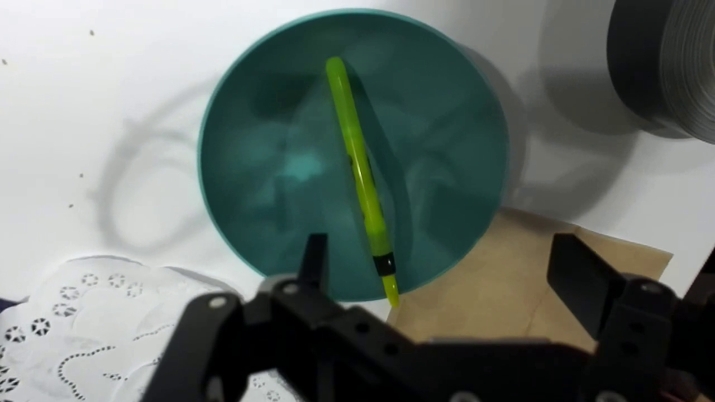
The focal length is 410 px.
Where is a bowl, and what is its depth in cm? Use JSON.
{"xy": [274, 161], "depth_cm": 27.2}
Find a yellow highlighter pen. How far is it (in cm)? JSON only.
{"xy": [376, 228], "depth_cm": 25.8}
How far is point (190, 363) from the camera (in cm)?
8.7
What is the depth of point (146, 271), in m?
0.310
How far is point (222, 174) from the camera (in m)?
0.228
